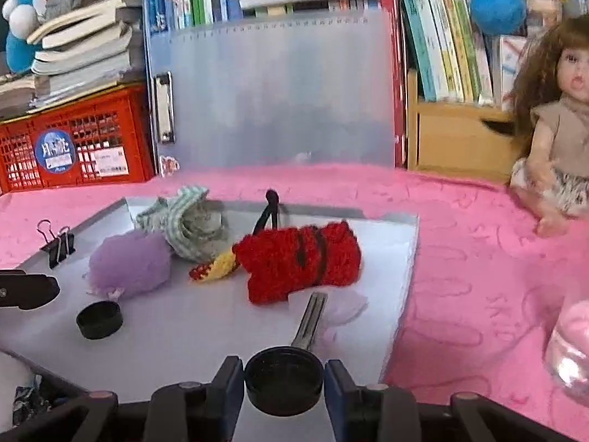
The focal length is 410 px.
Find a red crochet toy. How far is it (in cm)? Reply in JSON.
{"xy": [289, 260], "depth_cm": 26.2}
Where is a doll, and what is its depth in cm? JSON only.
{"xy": [588, 113], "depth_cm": 32.0}
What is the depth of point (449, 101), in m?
0.48
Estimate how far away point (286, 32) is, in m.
0.46
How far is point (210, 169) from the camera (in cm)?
53.9
